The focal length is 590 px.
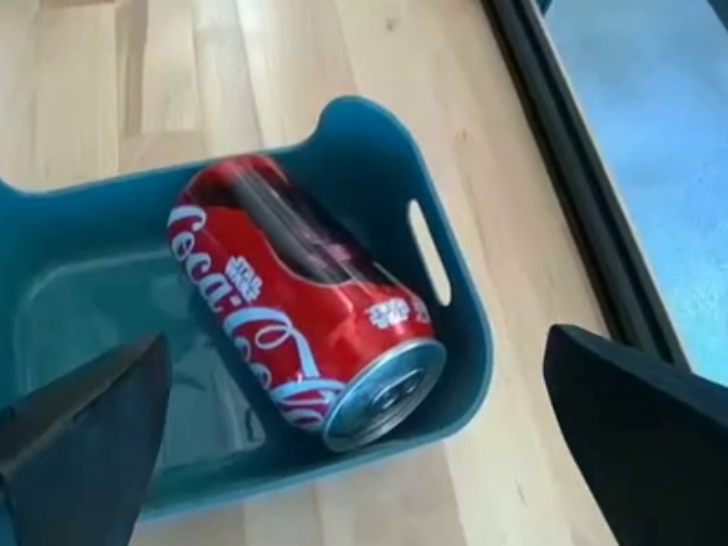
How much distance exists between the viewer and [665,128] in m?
1.45

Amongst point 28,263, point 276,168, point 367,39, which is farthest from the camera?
point 367,39

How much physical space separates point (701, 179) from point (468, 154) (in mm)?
1267

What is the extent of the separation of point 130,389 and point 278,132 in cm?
27.5

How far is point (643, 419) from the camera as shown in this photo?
0.287 feet

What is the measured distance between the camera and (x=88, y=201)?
0.848 ft

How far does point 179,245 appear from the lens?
9.38 inches

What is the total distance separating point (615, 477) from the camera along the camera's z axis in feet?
0.31

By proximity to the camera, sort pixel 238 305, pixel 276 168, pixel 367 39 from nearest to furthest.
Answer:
pixel 238 305
pixel 276 168
pixel 367 39

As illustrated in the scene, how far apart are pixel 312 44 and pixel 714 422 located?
1.128ft

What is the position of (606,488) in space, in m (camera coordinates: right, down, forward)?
(0.037, 0.033, 0.096)

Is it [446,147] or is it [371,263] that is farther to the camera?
[446,147]

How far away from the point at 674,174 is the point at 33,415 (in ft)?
5.03

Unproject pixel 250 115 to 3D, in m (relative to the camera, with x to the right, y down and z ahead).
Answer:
(-0.067, -0.092, 0.342)

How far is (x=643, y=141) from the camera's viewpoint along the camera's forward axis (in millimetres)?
1428

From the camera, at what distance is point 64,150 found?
317 mm

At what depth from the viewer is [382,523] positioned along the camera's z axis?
0.26m

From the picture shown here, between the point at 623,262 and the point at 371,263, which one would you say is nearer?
the point at 371,263

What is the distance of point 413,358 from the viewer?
207mm

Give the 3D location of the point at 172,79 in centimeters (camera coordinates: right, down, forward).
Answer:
(-11.6, -11.7, 34.7)

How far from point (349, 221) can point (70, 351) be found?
0.485ft

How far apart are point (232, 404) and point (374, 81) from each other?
0.21m
